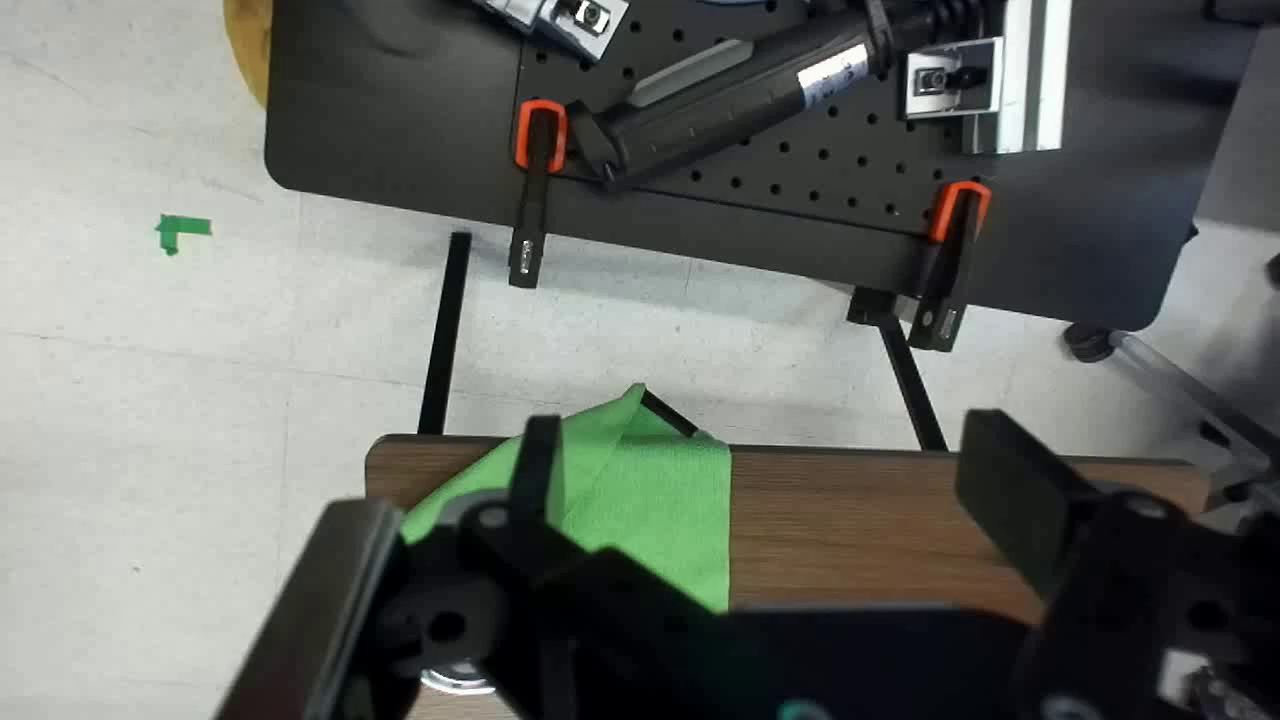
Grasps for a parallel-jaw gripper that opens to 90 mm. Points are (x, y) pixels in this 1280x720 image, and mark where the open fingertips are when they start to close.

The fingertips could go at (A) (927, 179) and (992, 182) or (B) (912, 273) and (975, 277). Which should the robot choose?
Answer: B

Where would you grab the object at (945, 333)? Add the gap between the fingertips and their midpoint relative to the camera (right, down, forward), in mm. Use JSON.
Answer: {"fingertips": [[915, 262], [975, 275]], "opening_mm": 45, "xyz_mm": [208, -64, 502]}

